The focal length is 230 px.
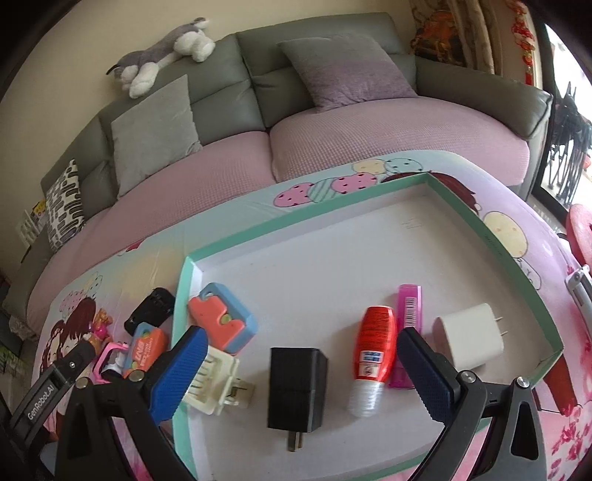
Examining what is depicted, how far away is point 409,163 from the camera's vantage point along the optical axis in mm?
295

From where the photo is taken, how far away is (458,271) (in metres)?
0.165

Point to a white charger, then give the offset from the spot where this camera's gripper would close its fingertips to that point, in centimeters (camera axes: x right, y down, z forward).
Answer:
(470, 340), offset (10.7, 1.3, -2.1)

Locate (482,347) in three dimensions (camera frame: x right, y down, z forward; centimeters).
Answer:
(11.6, 5.5, 10.2)

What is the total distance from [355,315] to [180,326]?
0.505 ft

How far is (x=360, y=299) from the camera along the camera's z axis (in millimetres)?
179

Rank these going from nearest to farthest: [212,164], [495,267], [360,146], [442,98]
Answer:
[495,267] → [360,146] → [212,164] → [442,98]

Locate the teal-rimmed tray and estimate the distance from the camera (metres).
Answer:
(296,218), 0.231 metres

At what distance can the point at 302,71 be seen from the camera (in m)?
0.592

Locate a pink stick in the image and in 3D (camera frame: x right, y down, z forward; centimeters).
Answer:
(409, 318), at (7.8, 4.0, 14.6)

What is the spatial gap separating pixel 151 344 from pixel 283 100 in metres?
0.872

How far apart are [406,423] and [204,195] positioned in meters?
0.478

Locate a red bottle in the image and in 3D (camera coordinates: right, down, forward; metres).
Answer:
(372,351), at (0.046, 0.057, 0.132)

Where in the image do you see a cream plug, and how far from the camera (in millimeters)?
(214, 381), 141 millimeters

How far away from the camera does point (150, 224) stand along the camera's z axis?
41.7 cm

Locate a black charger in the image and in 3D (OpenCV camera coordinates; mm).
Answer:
(296, 388), at (-2, 70, 112)

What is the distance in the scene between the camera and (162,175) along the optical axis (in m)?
0.609

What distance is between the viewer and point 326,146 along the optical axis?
0.421 metres

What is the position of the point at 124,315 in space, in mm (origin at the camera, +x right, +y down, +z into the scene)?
(-245, 75, 243)

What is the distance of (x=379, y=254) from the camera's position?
0.202 m

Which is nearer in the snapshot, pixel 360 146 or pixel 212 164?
pixel 360 146

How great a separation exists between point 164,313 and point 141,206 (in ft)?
1.449

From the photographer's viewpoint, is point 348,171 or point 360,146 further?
point 360,146
